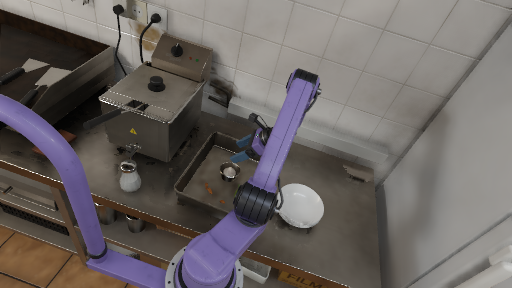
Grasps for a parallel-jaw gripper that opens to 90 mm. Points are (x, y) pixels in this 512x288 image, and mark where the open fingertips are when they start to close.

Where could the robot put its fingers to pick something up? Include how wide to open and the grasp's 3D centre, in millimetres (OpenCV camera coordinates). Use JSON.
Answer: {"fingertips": [[117, 172], [140, 169]], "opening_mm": 71, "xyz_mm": [-423, 90, 978]}

